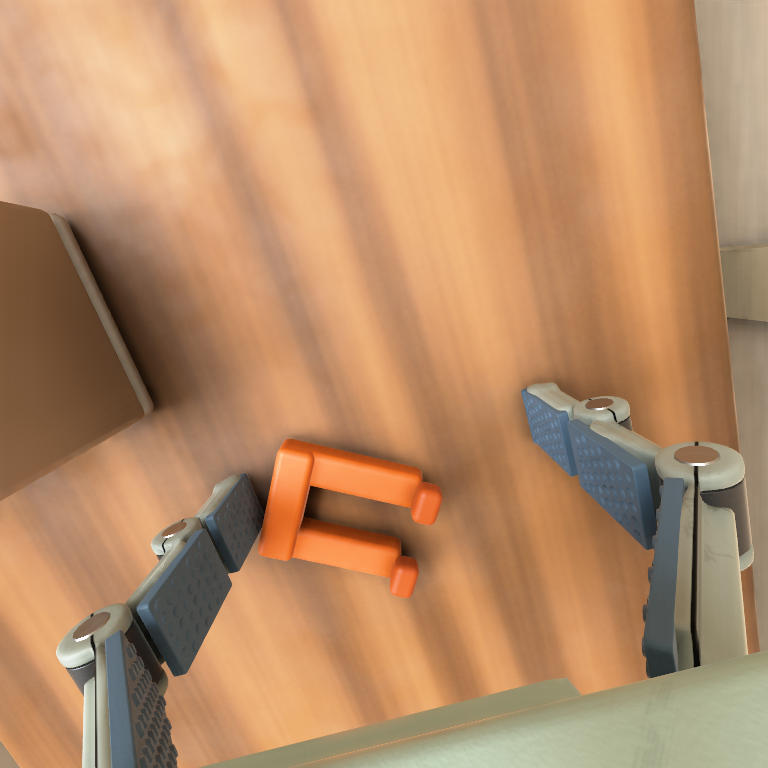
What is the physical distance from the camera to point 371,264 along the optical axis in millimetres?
156

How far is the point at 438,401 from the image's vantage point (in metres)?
0.169

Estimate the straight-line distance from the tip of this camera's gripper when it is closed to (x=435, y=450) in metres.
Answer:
0.022

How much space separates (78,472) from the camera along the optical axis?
0.176m

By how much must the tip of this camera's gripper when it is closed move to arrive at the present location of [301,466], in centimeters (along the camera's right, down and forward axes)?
(-3.4, -0.1, -0.7)

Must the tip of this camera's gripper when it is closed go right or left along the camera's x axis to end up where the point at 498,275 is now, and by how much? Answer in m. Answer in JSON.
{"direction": "right", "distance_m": 0.042}

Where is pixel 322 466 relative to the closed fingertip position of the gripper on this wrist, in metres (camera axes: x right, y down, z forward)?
(-0.027, 0.000, -0.004)

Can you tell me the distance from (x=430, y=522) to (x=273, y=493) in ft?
0.207

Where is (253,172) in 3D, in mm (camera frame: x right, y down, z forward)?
(-47, -76, 148)

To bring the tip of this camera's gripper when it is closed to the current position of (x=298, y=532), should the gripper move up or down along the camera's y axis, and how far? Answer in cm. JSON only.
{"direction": "down", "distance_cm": 2.9}

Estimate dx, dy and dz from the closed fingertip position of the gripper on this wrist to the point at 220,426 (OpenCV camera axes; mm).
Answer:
(-71, -15, 4)

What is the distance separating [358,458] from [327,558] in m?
0.046

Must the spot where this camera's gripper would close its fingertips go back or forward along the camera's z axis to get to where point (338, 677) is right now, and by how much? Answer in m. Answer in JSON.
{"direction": "forward", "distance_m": 0.037}

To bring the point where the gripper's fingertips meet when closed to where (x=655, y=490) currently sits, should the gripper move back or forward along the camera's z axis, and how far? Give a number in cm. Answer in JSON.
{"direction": "back", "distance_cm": 6.3}

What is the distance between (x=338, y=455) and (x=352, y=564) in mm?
49

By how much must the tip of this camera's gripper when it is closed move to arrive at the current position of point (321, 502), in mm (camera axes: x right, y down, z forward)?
(-30, 19, 13)

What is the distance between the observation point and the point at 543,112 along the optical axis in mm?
144

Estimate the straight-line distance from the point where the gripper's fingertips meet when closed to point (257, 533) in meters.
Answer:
0.062

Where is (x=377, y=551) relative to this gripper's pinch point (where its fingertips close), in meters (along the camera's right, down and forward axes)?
(-0.005, 0.038, 0.006)

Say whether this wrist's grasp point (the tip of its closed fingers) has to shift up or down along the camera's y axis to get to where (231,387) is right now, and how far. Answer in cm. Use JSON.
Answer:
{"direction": "up", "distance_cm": 3.2}
